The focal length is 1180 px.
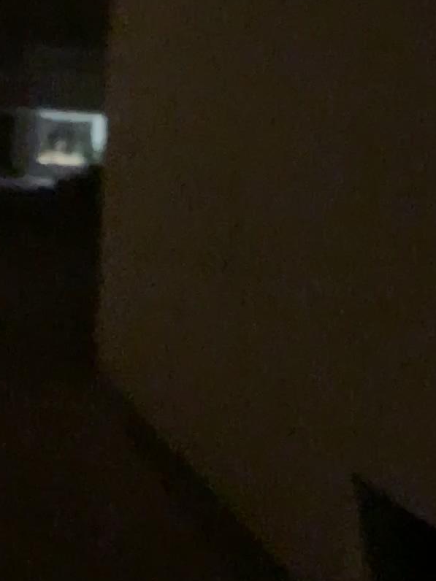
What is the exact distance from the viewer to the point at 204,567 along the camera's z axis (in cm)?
377

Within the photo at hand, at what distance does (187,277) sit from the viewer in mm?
4454

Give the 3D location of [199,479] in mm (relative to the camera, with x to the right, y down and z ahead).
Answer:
(-71, 698, 4340)

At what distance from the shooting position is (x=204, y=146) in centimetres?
429

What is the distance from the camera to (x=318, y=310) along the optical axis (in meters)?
3.25

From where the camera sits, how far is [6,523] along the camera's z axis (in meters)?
4.05

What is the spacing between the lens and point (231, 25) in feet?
13.1

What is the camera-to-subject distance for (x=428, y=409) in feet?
8.73

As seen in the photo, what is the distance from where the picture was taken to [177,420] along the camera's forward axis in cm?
456

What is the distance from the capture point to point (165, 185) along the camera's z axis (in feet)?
15.7
